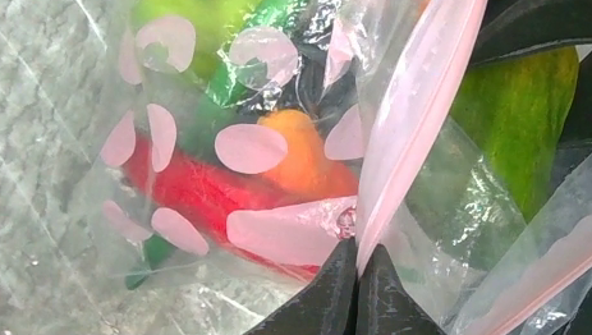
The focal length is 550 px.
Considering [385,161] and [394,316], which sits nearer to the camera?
[394,316]

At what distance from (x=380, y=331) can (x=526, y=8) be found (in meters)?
0.088

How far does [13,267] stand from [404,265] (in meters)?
0.225

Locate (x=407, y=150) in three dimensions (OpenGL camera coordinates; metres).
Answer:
(0.026, 0.004, -0.127)

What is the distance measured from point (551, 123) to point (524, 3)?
0.209 ft

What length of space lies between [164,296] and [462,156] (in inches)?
7.81

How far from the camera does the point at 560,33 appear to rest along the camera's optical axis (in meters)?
0.128

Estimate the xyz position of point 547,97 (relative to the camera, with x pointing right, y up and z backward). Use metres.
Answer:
(0.085, 0.024, -0.176)

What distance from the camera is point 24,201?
309mm

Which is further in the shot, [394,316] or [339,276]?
[339,276]

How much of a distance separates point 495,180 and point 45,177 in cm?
23.9

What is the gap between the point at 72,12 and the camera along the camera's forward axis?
0.325 meters

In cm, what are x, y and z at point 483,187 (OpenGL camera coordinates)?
(6.0, -0.6, -16.9)

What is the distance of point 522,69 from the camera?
0.564ft

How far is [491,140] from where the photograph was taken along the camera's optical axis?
0.171m

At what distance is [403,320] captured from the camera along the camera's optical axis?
0.088m

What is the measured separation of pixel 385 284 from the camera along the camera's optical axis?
4.18 inches

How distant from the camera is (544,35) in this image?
0.133m

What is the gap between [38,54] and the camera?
12.62 inches

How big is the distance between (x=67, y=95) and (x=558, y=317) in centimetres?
31.2
